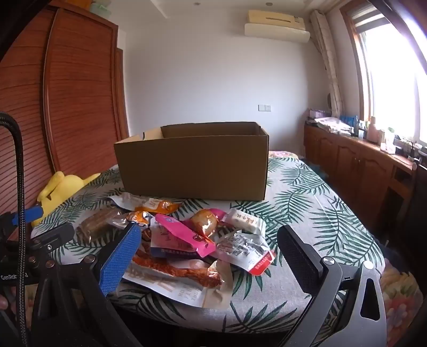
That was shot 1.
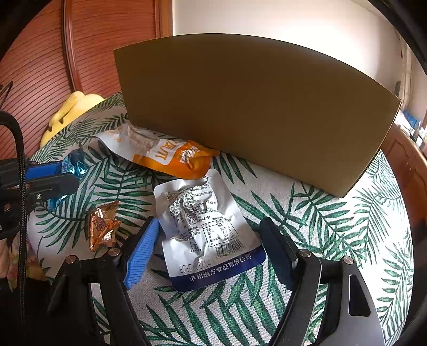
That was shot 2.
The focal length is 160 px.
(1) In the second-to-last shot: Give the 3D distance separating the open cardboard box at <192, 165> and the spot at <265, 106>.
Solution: It's about 1999 millimeters.
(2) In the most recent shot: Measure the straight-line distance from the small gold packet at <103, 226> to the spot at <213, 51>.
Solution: My estimate is 153 millimeters.
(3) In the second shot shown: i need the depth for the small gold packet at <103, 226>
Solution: I'd say 93 millimeters.
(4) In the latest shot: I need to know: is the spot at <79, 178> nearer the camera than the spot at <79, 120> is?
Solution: Yes.
